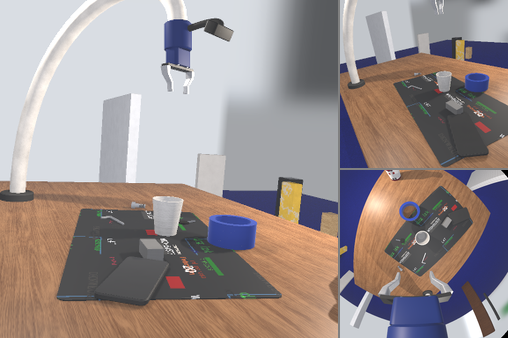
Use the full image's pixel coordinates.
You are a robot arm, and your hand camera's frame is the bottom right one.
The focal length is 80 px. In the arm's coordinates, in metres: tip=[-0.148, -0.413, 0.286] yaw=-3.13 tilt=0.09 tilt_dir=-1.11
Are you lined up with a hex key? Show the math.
Hex key: at (423, 258)
Going straight down, the gripper lands at: (415, 238)
Offset right in the picture ~ 0.048 m
Offset up in the picture ~ -0.126 m
Picture right, in the arm's axes = (cos(yaw), sin(yaw)) = (cos(-3.13), sin(-3.13)) = (-1.000, -0.012)
Picture up, in the arm's axes = (-sin(yaw), cos(yaw)) = (0.012, -1.000)
Move = offset right * picture right + offset up * picture up = 0.048 * (-1.000, -0.012) + (-0.126) * (0.012, -1.000) = (-0.050, 0.125) m
Target = tip + move = (-0.148, -0.413) + (-0.050, 0.125) = (-0.198, -0.288) m
Length of the move = sqrt((-0.050)**2 + 0.125**2) = 0.135 m
Lined up (within 0.02 m)? 0.135 >= 0.02, so no
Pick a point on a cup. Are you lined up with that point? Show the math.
Cup: at (422, 238)
Going straight down, the gripper lands at: (415, 238)
Offset right in the picture ~ 0.038 m
Offset up in the picture ~ 0.003 m
Picture right, in the arm's axes = (cos(yaw), sin(yaw)) = (cos(-3.13), sin(-3.13)) = (-1.000, -0.012)
Picture up, in the arm's axes = (-sin(yaw), cos(yaw)) = (0.012, -1.000)
Move = offset right * picture right + offset up * picture up = 0.038 * (-1.000, -0.012) + 0.003 * (0.012, -1.000) = (-0.038, -0.003) m
Target = tip + move = (-0.148, -0.413) + (-0.038, -0.003) = (-0.186, -0.416) m
Length of the move = sqrt((-0.038)**2 + (-0.003)**2) = 0.038 m
Lined up (within 0.02 m)? 0.038 >= 0.02, so no
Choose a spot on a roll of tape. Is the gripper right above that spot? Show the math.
Roll of tape: at (406, 205)
Going straight down, the gripper lands at: (415, 238)
Offset right in the picture ~ -0.038 m
Offset up in the picture ~ 0.183 m
Picture right, in the arm's axes = (cos(yaw), sin(yaw)) = (cos(-3.13), sin(-3.13)) = (-1.000, -0.012)
Picture up, in the arm's axes = (-sin(yaw), cos(yaw)) = (0.012, -1.000)
Move = offset right * picture right + offset up * picture up = -0.038 * (-1.000, -0.012) + 0.183 * (0.012, -1.000) = (0.040, -0.183) m
Target = tip + move = (-0.148, -0.413) + (0.040, -0.183) = (-0.108, -0.596) m
Length of the move = sqrt(0.040**2 + (-0.183)**2) = 0.187 m
Lined up (within 0.02 m)? 0.187 >= 0.02, so no
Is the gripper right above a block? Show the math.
Block: at (446, 222)
Going straight down, the gripper lands at: (415, 238)
Offset right in the picture ~ 0.168 m
Offset up in the picture ~ 0.096 m
Picture right, in the arm's axes = (cos(yaw), sin(yaw)) = (cos(-3.13), sin(-3.13)) = (-1.000, -0.012)
Picture up, in the arm's axes = (-sin(yaw), cos(yaw)) = (0.012, -1.000)
Move = offset right * picture right + offset up * picture up = 0.168 * (-1.000, -0.012) + 0.096 * (0.012, -1.000) = (-0.167, -0.098) m
Target = tip + move = (-0.148, -0.413) + (-0.167, -0.098) = (-0.315, -0.511) m
Length of the move = sqrt((-0.167)**2 + (-0.098)**2) = 0.194 m
Lined up (within 0.02 m)? 0.194 >= 0.02, so no
